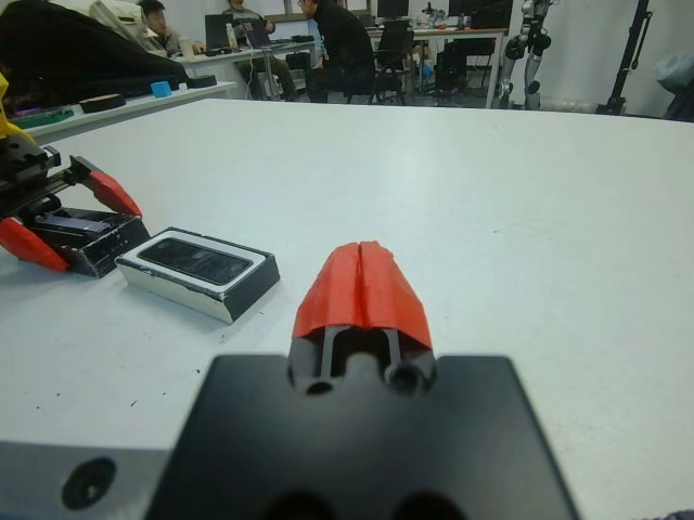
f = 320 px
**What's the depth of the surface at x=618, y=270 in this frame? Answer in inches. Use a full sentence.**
From where the picture was taken, the surface at x=618, y=270 is about 8.4 inches away.

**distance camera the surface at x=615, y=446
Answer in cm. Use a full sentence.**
The distance from the camera to the surface at x=615, y=446 is 12.6 centimetres.

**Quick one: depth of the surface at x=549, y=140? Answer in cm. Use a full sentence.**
Along the camera's viewing axis, the surface at x=549, y=140 is 44.8 centimetres out.

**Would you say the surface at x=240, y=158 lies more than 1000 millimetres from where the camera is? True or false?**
False.

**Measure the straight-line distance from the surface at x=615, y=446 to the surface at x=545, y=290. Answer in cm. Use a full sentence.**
A straight line from the surface at x=615, y=446 to the surface at x=545, y=290 would be 9.8 centimetres long.

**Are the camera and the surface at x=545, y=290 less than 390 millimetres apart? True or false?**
True.

